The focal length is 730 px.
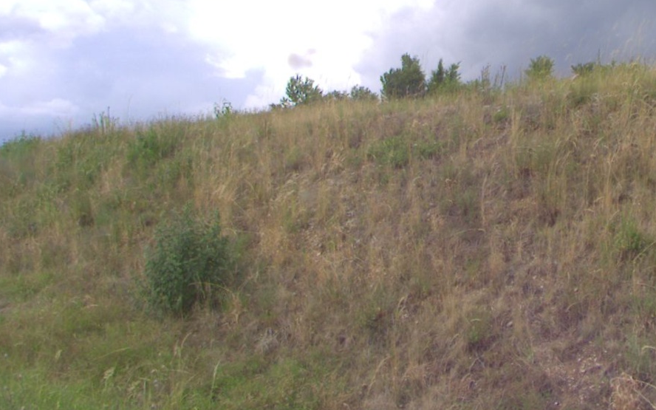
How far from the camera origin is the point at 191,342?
853 cm

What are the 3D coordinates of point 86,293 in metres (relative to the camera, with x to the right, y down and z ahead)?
(-3.23, 1.18, 10.87)

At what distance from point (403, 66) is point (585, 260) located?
49772 mm

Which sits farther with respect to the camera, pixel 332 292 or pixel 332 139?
pixel 332 139

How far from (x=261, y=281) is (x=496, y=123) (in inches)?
147

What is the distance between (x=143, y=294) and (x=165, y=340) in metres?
1.70

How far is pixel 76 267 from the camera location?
39.5 feet

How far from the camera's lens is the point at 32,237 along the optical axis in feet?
45.8

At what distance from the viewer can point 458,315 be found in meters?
6.76

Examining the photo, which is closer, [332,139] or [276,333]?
[276,333]

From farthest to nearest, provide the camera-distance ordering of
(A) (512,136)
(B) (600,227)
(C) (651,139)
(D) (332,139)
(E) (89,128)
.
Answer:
1. (E) (89,128)
2. (D) (332,139)
3. (A) (512,136)
4. (C) (651,139)
5. (B) (600,227)

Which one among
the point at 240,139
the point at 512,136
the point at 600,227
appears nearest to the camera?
the point at 600,227

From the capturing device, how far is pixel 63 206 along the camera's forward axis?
49.3ft

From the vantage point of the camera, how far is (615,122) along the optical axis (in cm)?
840

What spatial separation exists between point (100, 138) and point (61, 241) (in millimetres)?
4870

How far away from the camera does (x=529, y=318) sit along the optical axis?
21.1ft

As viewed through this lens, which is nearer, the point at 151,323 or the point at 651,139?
the point at 651,139

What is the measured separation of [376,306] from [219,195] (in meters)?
5.07

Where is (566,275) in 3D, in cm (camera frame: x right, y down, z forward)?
(224, 64, 656)

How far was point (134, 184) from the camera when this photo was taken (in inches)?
546

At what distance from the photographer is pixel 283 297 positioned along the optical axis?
8.53 metres

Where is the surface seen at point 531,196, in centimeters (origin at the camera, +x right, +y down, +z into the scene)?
(231, -10, 801)

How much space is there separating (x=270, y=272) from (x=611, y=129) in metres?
4.46
